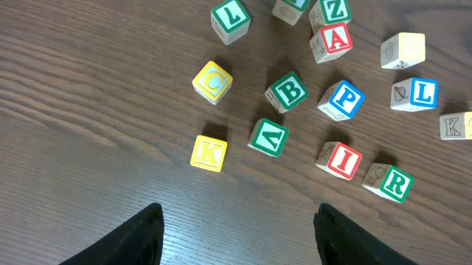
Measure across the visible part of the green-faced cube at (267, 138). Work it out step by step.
True size ≈ 3.1 cm
Edges: (262, 152), (275, 123)
Apparent size = √((275 − 262)² + (152 − 123)²) = 32 px
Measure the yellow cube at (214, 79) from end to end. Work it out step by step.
True size ≈ 3.2 cm
Edges: (202, 95), (223, 70)
Apparent size = √((223 − 202)² + (95 − 70)²) = 33 px
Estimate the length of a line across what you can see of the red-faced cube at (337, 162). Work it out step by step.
True size ≈ 3.3 cm
Edges: (331, 174), (346, 145)
Apparent size = √((346 − 331)² + (174 − 145)²) = 33 px
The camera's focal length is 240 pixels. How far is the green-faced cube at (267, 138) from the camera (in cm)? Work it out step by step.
Distance = focal length × true size / apparent size = 240 × 3.1 / 32 = 23.2 cm
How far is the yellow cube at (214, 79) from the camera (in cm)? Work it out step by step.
Distance = focal length × true size / apparent size = 240 × 3.2 / 33 = 23.3 cm
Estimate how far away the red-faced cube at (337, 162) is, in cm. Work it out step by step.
Distance = focal length × true size / apparent size = 240 × 3.3 / 33 = 24.0 cm
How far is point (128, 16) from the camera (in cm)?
26.0
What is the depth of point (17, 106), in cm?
24.6
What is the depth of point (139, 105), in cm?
25.6
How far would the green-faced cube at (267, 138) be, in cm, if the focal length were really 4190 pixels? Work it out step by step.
Distance = focal length × true size / apparent size = 4190 × 3.1 / 32 = 405.9 cm
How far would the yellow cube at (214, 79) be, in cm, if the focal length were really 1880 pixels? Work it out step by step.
Distance = focal length × true size / apparent size = 1880 × 3.2 / 33 = 182.3 cm
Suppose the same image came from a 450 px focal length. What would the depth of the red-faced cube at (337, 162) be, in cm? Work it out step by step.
Distance = focal length × true size / apparent size = 450 × 3.3 / 33 = 45.0 cm
